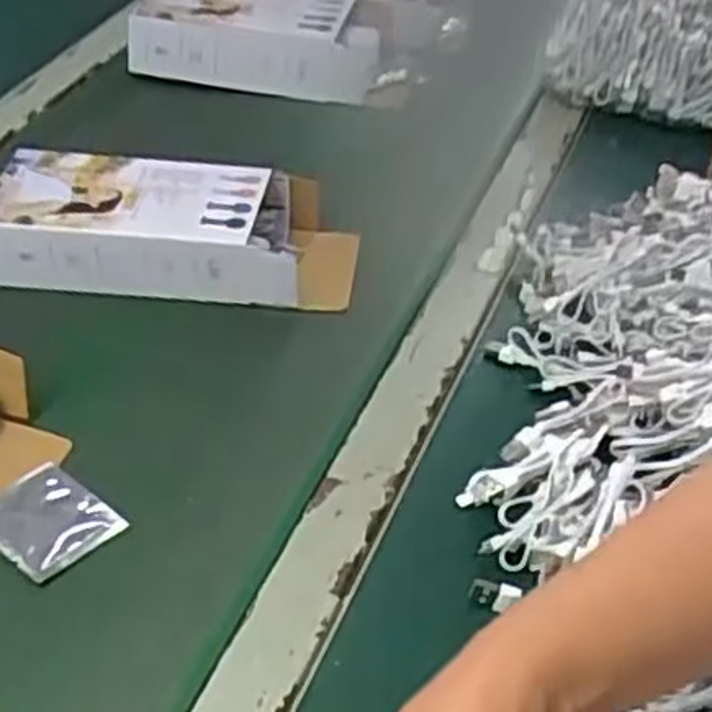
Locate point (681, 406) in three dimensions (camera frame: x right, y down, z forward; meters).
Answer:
(0.161, 0.029, 0.523)

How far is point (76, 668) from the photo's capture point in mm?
437

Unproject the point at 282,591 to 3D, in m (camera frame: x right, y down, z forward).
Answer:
(-0.037, 0.117, 0.472)

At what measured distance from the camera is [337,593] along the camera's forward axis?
0.48 m

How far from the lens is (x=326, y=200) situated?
1.00 m

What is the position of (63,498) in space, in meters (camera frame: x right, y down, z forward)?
(-0.163, 0.079, 0.520)

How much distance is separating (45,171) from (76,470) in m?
0.25

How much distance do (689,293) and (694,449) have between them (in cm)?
11.4

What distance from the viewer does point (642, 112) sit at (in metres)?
0.85

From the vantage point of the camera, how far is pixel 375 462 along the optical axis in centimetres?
55.3

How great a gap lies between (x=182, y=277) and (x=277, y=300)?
0.07 meters

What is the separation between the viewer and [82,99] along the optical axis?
906 mm

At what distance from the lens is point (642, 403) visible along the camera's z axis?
21.50 inches

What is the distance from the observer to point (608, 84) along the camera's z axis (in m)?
0.85

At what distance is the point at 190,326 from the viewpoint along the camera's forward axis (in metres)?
0.67

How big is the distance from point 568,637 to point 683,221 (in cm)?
38.7

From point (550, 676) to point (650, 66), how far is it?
0.63m
